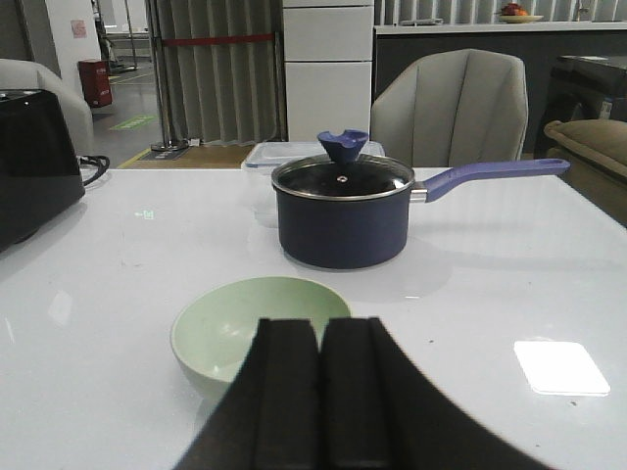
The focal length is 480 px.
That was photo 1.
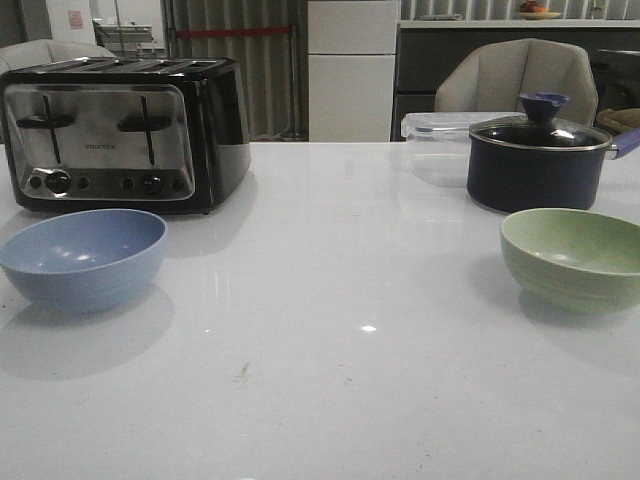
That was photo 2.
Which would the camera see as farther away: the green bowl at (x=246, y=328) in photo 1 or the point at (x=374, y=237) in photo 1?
the point at (x=374, y=237) in photo 1
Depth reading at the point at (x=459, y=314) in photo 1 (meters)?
0.467 metres
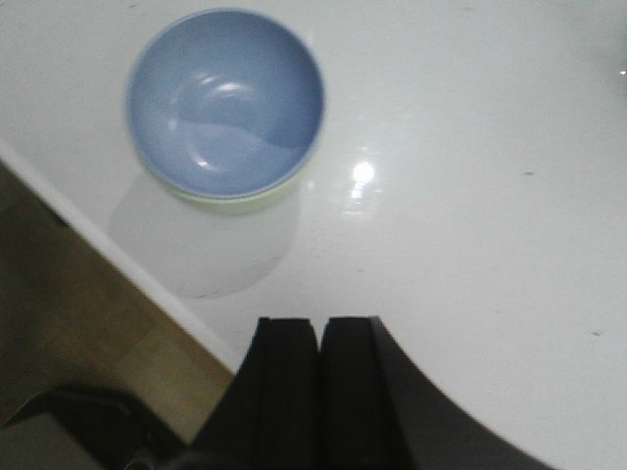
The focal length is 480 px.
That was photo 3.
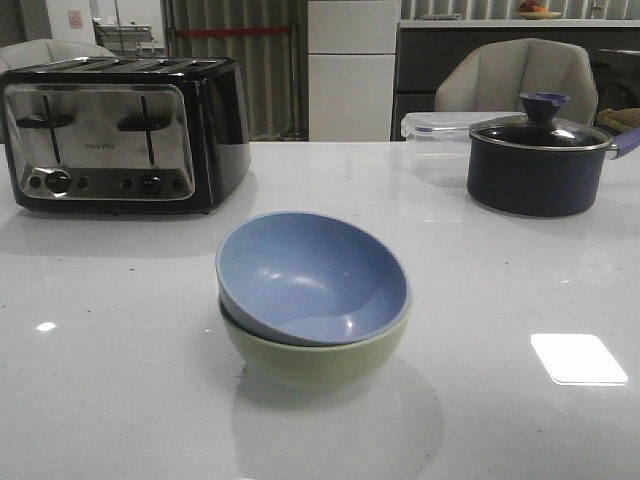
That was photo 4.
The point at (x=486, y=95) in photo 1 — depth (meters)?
1.417 metres
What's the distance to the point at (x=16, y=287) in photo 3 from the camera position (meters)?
1.089 metres
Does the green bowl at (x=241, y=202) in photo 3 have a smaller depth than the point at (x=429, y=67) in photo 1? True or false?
true
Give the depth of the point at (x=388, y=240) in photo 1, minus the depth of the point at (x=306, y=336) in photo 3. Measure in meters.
0.447 metres
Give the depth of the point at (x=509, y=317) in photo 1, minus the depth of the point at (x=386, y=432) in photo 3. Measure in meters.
0.382 metres
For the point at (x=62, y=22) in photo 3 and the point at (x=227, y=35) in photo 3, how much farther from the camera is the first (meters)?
0.095 metres
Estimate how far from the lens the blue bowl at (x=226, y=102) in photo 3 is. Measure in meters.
0.380 metres
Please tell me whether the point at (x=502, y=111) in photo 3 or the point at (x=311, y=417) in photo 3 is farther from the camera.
the point at (x=502, y=111) in photo 3
